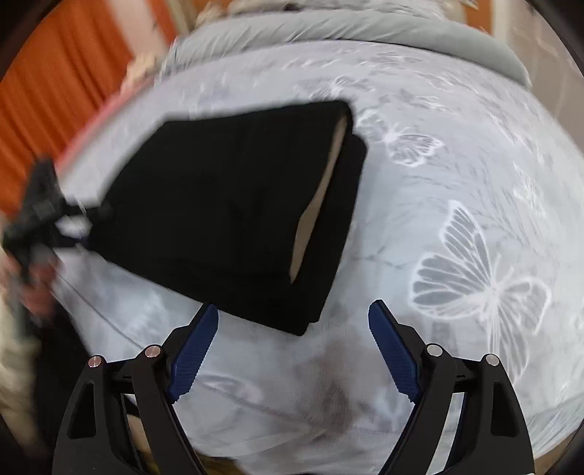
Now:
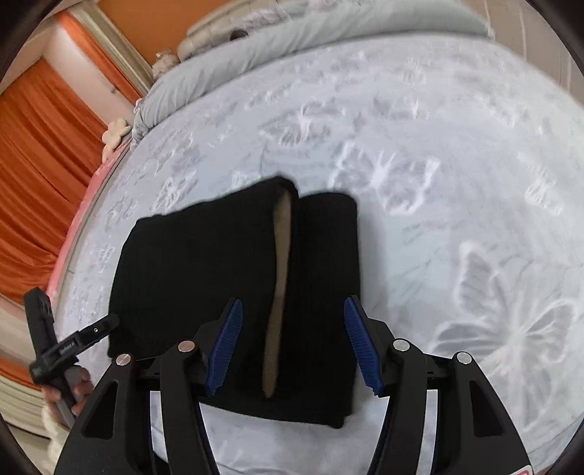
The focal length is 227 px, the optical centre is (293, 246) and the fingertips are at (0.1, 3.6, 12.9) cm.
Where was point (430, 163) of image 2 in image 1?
[436, 141]
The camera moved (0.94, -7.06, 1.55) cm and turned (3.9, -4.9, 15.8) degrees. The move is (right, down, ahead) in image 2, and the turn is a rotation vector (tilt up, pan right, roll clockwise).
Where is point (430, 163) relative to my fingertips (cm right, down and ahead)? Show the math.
In image 1: (436, 141)
Lens distortion: too large to triangulate
Depth ≈ 19.1 cm
Right of the camera ≈ 14.2 cm
Down from the camera ≈ -8.5 cm
Offset = (right, down, depth) - fingertips = (14.2, -8.5, 19.1) - (0.1, 3.6, 12.9) = (14.1, -12.1, 6.2) cm
If I closed now, would that point be between the fingertips? no
